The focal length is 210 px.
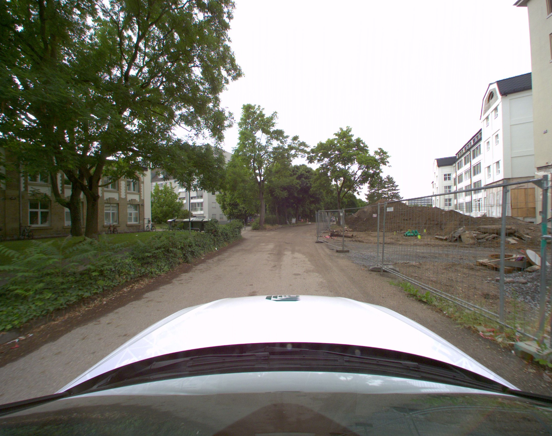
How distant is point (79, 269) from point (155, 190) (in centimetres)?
4174

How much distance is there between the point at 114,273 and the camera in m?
4.23

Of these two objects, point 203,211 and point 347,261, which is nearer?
point 347,261

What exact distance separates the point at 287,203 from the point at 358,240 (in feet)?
68.4

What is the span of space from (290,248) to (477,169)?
194ft

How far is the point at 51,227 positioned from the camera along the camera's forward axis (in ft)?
59.1

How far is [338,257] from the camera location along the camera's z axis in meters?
8.08

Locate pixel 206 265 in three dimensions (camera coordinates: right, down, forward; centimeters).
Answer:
(-235, 154, 659)

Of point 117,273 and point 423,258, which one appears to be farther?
point 423,258

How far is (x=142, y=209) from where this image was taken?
24.7 metres

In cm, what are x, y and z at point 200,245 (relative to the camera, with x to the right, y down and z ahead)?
(-334, 120, 865)

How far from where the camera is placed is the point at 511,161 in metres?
27.3

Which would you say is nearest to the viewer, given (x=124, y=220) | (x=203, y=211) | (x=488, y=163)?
(x=124, y=220)

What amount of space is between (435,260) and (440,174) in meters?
77.7

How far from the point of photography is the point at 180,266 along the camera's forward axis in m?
6.31

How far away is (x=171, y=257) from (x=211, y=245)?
3269 mm

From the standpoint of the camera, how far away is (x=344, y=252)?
9129 millimetres

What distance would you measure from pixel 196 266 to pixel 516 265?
8.74m

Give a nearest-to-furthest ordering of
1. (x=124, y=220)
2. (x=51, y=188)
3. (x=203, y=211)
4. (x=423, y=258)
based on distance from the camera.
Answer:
(x=423, y=258), (x=51, y=188), (x=124, y=220), (x=203, y=211)

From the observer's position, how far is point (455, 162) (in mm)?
63441

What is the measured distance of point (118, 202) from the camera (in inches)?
886

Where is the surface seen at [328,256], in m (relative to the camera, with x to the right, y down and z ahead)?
(1.99, 1.57, 8.40)

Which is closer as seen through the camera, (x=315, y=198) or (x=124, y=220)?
(x=124, y=220)
